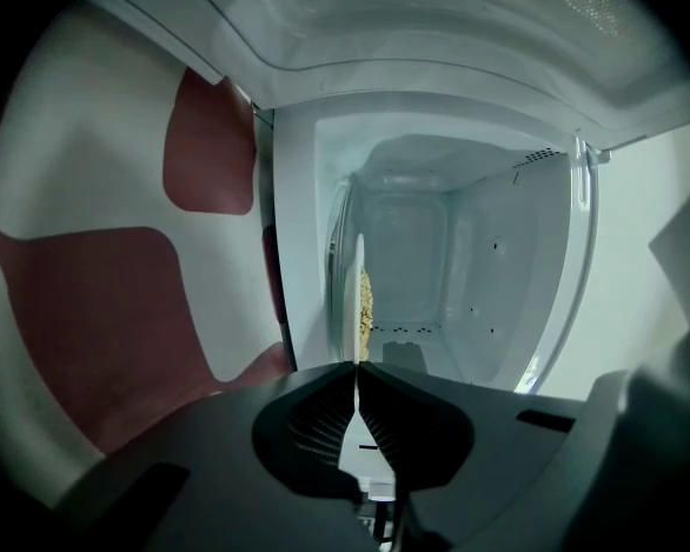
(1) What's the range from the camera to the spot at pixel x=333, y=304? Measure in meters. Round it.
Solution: 0.14 m
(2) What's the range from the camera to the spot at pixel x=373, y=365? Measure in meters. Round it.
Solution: 0.10 m
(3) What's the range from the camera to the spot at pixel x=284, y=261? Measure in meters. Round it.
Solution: 0.12 m
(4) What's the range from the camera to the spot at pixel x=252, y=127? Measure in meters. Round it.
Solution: 0.08 m
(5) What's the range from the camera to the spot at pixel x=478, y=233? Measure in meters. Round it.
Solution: 0.22 m
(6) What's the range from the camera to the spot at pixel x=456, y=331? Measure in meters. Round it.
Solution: 0.29 m
